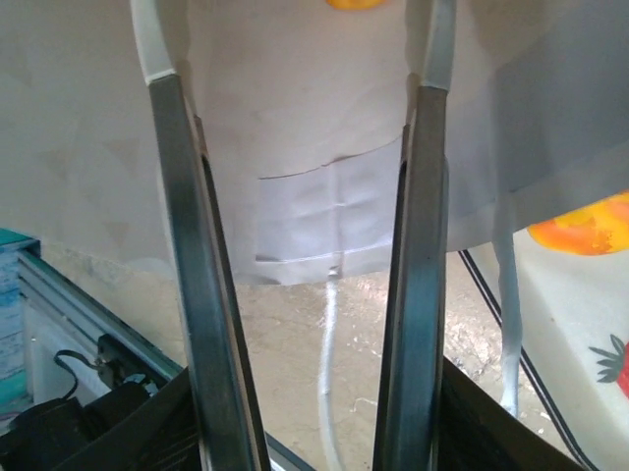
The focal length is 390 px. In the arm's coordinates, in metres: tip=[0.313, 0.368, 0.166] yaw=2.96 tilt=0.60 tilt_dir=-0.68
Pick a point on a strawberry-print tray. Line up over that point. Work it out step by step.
Strawberry-print tray: at (573, 294)
Where the gripper would land: (320, 364)
Gap right in the image ≈ 0.058 m
Gap up in the image ≈ -0.022 m, after correcting for the viewing angle (in raw pixels, the point is above the landing spot)
Image right, in the arm's axes = (cos(yaw), sin(yaw)) = (cos(2.96), sin(2.96)) = (-0.984, 0.181)
Image up, in the arm's axes = (-sin(yaw), cos(yaw)) = (-0.181, -0.984)
Move = gap right × image right + gap up × image up = 0.058 × (-0.984, 0.181) + (-0.022) × (-0.181, -0.984) = (-0.053, 0.032) m
New position = tip + move = (0.313, 0.368) + (-0.053, 0.032) = (0.260, 0.400) m
Distance to move = √((-0.053)² + 0.032²) = 0.062 m
Lined up already (within 0.02 m)? 0.062 ≥ 0.02, so no
